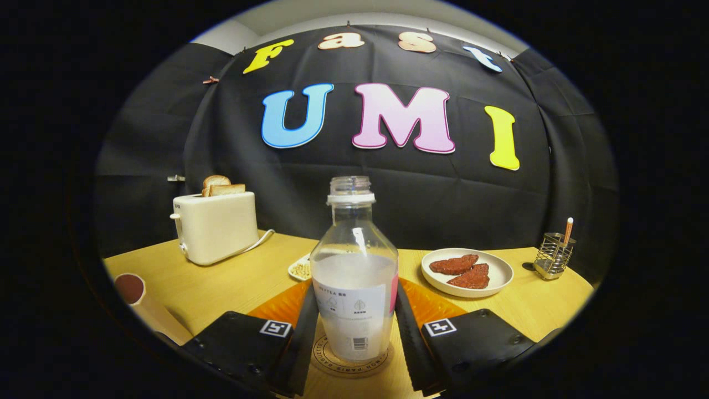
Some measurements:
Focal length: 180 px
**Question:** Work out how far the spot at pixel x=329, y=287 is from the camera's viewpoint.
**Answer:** about 9.7 centimetres

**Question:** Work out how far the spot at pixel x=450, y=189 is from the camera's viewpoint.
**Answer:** about 53.0 centimetres

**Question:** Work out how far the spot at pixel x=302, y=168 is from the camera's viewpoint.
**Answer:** about 59.6 centimetres

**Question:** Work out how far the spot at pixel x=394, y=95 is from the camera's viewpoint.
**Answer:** about 51.3 centimetres

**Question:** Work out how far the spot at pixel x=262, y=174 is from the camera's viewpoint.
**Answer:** about 62.4 centimetres

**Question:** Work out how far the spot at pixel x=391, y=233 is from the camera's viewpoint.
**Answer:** about 57.7 centimetres

